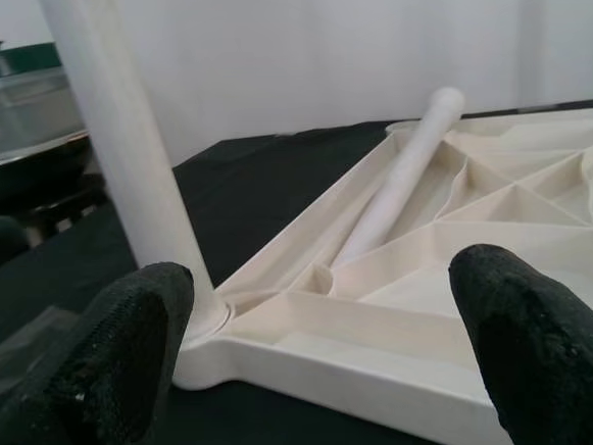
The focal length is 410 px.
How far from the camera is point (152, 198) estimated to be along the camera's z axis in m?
0.190

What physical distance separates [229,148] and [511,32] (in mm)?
494

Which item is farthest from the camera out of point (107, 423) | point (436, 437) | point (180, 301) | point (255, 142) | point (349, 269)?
point (255, 142)

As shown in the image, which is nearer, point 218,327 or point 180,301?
point 180,301

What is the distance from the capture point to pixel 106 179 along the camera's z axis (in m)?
0.188

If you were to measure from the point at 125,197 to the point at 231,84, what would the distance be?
26.94 inches

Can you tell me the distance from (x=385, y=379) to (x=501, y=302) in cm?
11.6

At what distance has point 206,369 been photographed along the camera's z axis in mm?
220

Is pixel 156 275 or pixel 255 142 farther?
pixel 255 142

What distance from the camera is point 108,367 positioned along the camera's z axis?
2.52 inches

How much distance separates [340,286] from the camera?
251mm

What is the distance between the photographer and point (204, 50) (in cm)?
80.2

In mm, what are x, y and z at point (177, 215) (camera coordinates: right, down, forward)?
(-58, -3, 200)

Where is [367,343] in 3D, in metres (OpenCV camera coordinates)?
(0.038, 0.065, 0.222)

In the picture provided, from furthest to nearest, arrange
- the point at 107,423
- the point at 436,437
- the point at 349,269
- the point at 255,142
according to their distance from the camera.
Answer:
the point at 255,142 > the point at 349,269 > the point at 436,437 > the point at 107,423

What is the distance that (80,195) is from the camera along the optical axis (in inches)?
30.08

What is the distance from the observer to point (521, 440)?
0.073 meters

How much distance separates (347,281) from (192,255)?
9.8 centimetres

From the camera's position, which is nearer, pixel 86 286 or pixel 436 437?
pixel 436 437

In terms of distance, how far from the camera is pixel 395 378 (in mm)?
178

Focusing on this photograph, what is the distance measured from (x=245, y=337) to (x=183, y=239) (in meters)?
0.069

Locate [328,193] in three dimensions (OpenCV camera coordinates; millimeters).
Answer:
(26, -24, 347)
